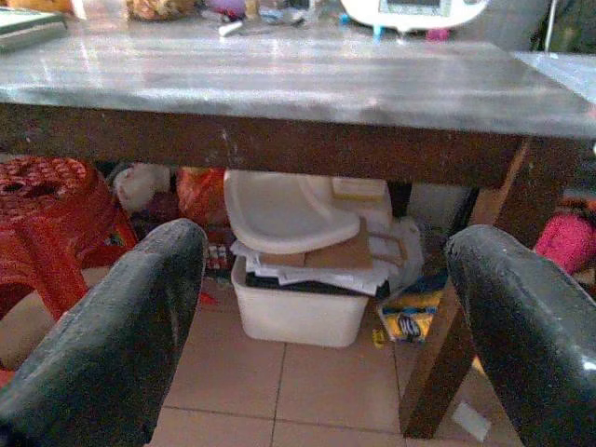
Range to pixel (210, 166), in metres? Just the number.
0.432
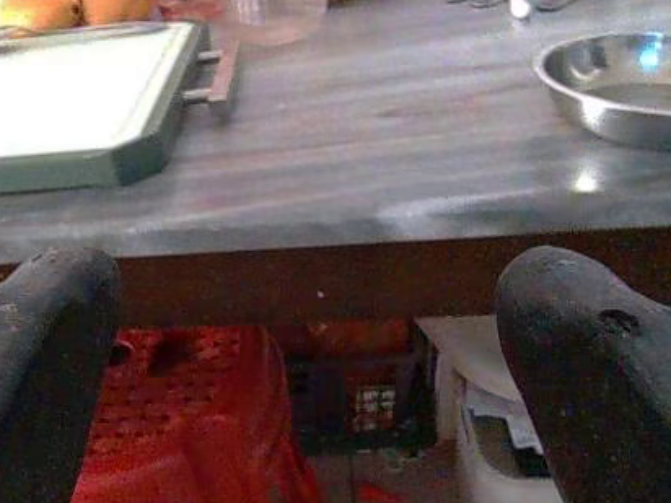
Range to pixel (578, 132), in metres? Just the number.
0.369
